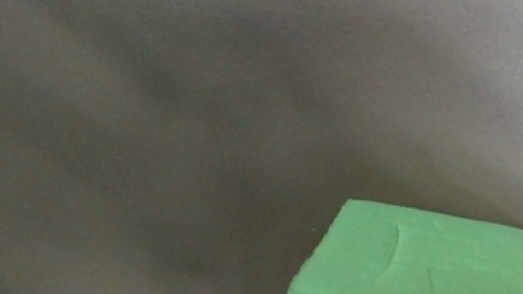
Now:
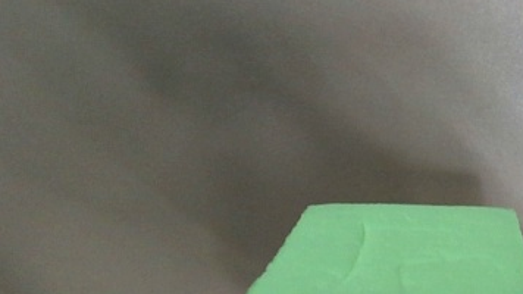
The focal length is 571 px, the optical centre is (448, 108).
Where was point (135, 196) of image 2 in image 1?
[132, 99]
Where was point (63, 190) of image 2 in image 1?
[52, 101]
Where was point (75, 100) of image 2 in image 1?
out of view
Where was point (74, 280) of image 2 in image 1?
[76, 203]
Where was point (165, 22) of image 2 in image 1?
out of view
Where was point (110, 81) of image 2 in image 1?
out of view
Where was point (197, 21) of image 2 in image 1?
out of view
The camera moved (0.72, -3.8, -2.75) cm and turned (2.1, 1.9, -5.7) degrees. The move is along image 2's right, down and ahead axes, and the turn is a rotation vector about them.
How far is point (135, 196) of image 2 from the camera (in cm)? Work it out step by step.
Same point in image 1: (132, 99)
Lens distortion: small
Without the rotation = (132, 99) rotated by (-2.1, -1.9, 5.7) degrees = (109, 87)
Parallax in y = 87 - 196 = -109 px
Pixels from centre = 87 - 108 = -21 px
Depth = (focal length * move down - pixels from centre * move ahead) / parallax = (571 * (-3.8) - (-21) * (-2.75)) / (-109) = (-2169.8 - 57.75) / (-109) = -2227.55 / (-109) = 20.4 cm
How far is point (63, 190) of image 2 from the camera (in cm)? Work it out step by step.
Same point in image 1: (52, 101)
Lens distortion: too large to triangulate
Depth by eye ≈ 20.2 cm
